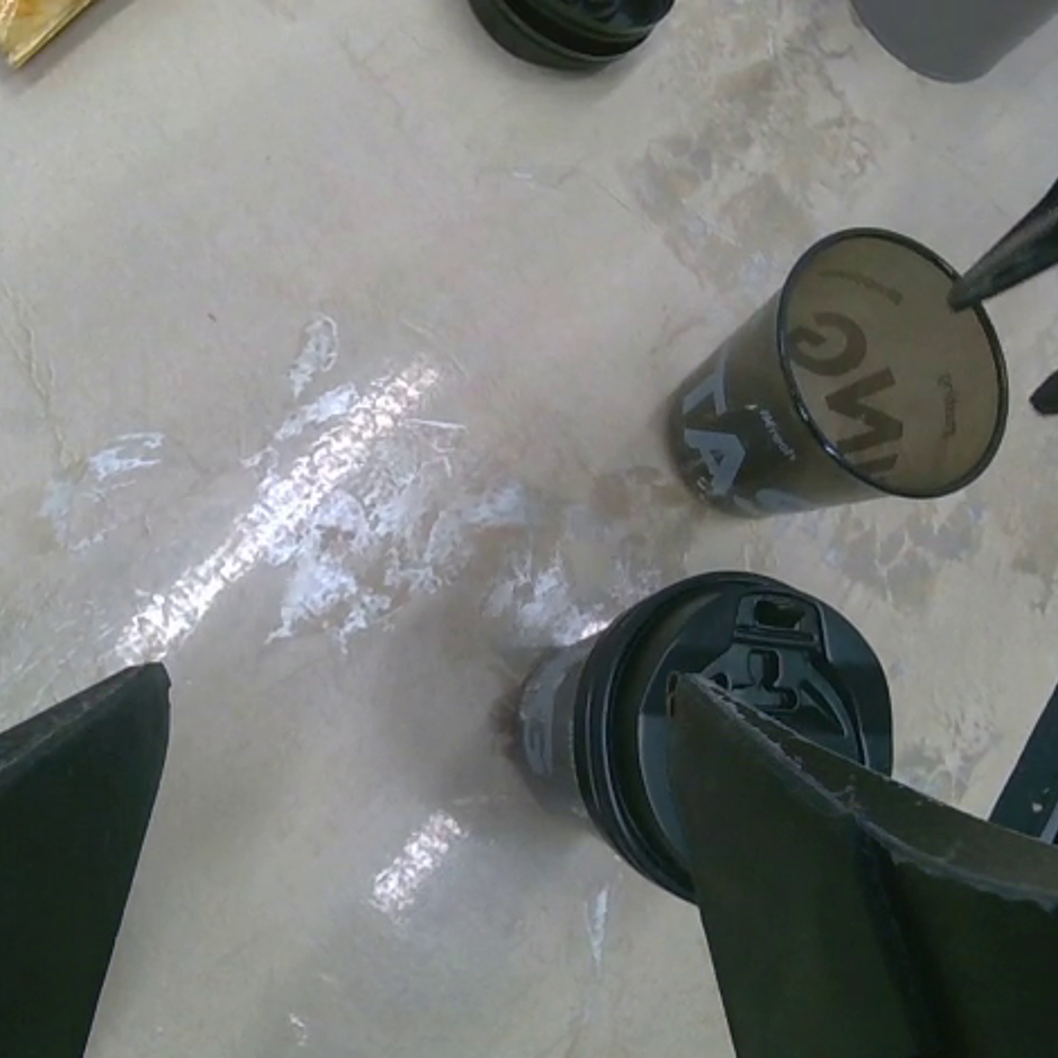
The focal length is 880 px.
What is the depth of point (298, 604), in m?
0.295
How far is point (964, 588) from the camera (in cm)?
38.4
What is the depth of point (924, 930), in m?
0.068
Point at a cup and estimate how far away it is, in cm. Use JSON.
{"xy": [856, 392], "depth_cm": 33.2}
